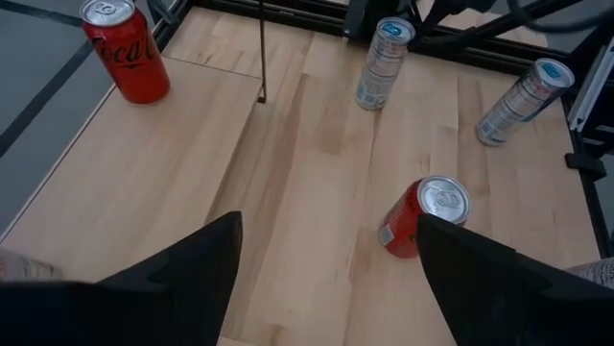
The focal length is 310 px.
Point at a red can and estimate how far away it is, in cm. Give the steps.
Pixel: (118, 34)
Opposite edges: (102, 60), (150, 36)
Apparent size = sqrt((150 - 102)^2 + (60 - 36)^2) = 54 px
True size: about 6.2 cm
Depth = focal length * true size / apparent size = 310 * 6.2 / 54 = 35.6 cm
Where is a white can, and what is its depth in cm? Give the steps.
Pixel: (395, 32)
Opposite edges: (362, 107), (400, 19)
Apparent size = sqrt((400 - 362)^2 + (107 - 19)^2) = 96 px
True size: about 14.0 cm
Depth = focal length * true size / apparent size = 310 * 14.0 / 96 = 45.2 cm
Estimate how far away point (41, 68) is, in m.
1.56
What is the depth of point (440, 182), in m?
0.32
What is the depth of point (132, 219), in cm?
35.1
